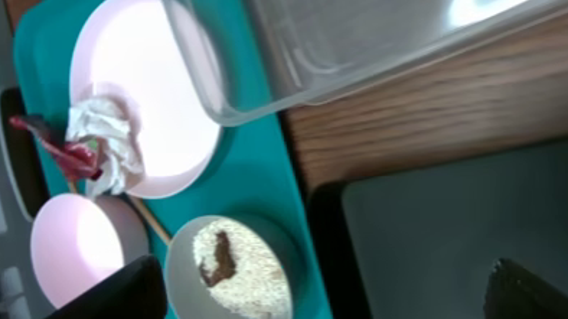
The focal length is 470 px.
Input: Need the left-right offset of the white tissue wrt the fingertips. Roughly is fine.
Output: 21 cm left
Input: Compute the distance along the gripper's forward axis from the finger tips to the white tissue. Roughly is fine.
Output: ~31 cm
